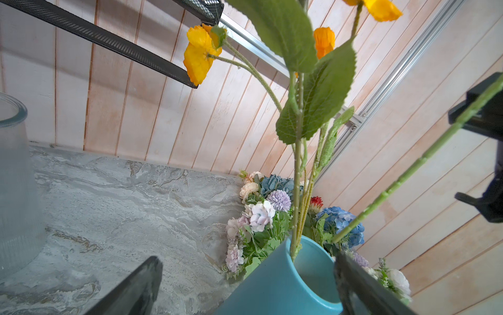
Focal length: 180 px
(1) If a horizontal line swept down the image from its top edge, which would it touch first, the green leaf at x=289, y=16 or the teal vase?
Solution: The green leaf
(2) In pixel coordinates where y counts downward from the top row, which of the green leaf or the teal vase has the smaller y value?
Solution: The green leaf
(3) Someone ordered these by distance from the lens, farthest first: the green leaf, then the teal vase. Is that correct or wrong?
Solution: Wrong
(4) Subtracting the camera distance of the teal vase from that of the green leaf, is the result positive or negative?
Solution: Negative
